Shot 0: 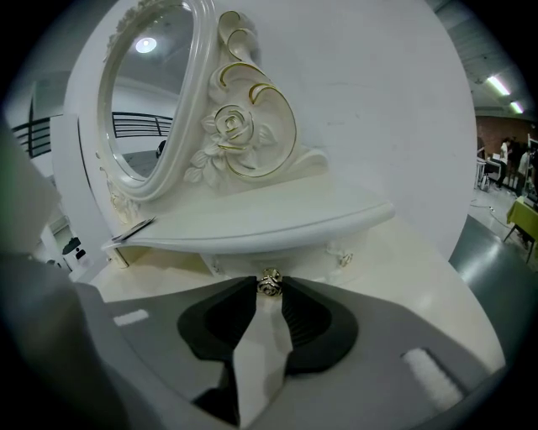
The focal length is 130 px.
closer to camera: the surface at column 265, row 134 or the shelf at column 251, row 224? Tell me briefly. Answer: The shelf at column 251, row 224, by the look of it.
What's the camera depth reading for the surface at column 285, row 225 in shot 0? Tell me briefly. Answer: That's 7.9 centimeters.
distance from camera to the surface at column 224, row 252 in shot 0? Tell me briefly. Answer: 8.3 centimeters, roughly.
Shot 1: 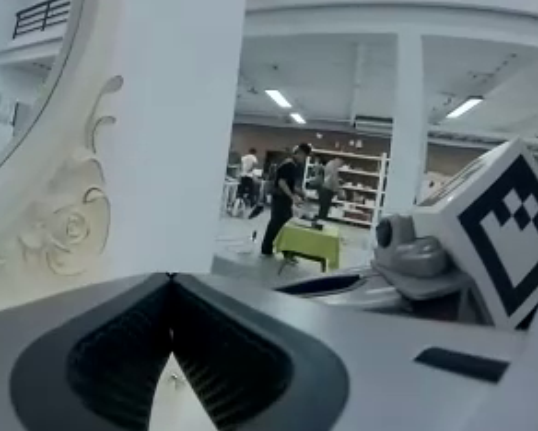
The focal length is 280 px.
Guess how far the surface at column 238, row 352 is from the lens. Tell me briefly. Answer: Roughly 8.4 centimeters.
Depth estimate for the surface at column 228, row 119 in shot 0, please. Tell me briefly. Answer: Depth: 14.8 centimeters.
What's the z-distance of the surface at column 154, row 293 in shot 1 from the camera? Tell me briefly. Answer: 9.6 centimeters, roughly.
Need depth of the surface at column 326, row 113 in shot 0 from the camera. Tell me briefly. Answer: It's 14.1 centimeters away.
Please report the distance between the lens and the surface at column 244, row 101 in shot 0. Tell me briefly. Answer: 14.2 centimeters, roughly.
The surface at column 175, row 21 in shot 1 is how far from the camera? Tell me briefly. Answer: It's roughly 43.3 centimeters from the lens.
